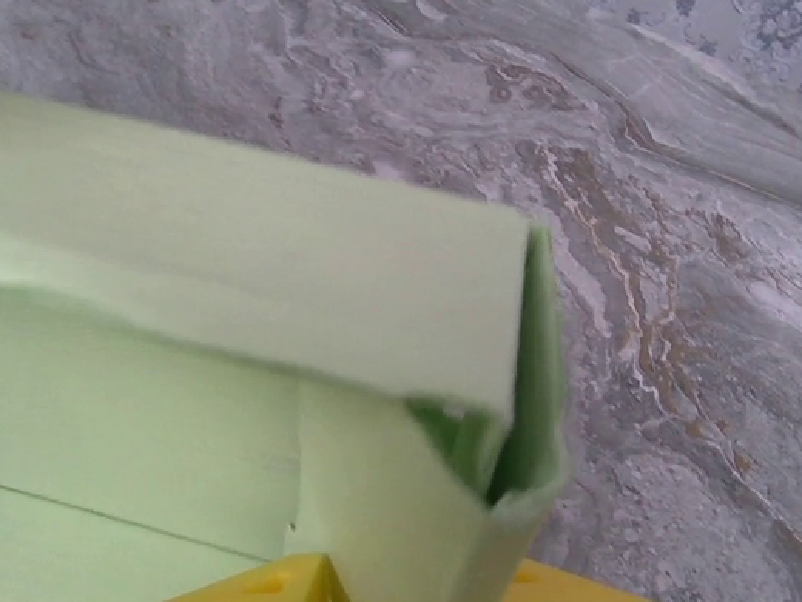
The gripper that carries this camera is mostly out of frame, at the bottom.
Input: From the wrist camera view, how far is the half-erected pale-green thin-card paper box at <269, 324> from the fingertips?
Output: 2.0 inches
